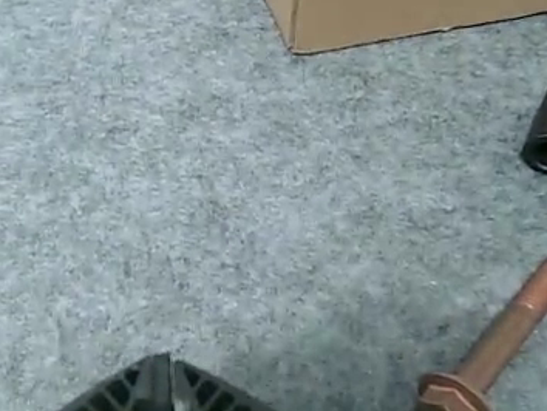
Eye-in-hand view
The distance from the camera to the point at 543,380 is 20.8 centimetres.
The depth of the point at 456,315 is 21.9 centimetres.
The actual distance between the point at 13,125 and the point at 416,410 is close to 17.4 centimetres.
